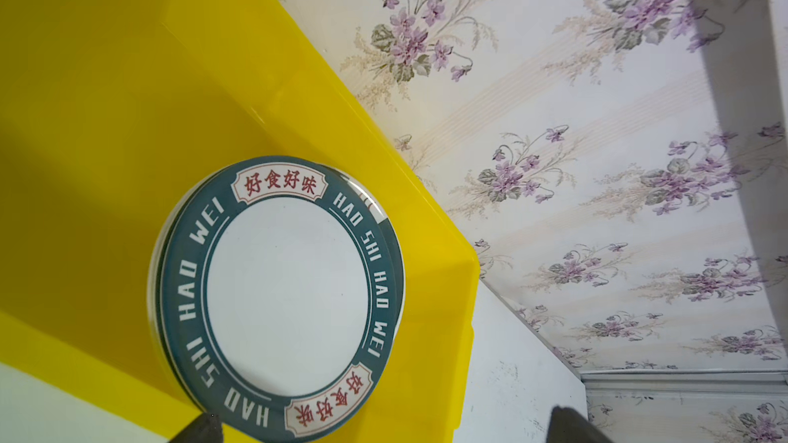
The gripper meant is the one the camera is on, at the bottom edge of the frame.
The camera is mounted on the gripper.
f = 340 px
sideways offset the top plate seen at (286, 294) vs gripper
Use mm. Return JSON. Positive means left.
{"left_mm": 71}
